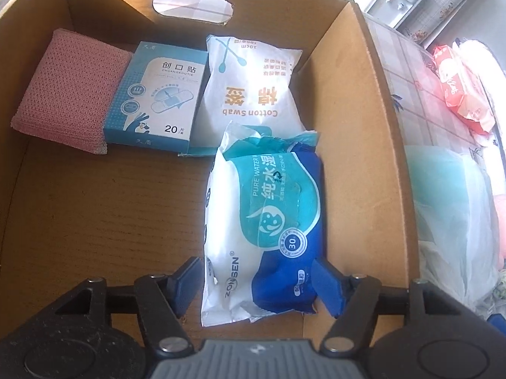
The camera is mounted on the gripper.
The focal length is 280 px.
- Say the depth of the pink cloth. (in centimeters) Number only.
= 18.4
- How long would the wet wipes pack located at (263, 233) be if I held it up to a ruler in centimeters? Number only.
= 13.2
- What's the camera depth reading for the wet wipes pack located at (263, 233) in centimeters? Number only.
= 18.2
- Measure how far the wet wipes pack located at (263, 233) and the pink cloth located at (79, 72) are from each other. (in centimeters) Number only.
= 19.9
